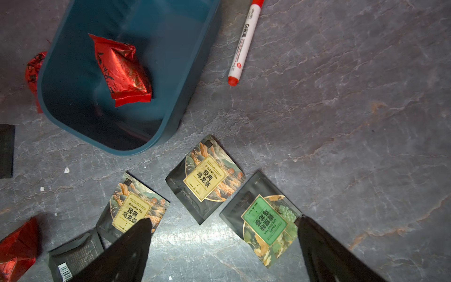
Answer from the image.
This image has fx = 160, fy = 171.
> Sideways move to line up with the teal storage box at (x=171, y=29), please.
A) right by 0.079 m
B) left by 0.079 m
B
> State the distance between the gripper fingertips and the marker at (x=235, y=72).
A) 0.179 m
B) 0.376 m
A
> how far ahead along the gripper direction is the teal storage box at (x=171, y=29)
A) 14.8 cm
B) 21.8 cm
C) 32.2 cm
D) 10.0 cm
B
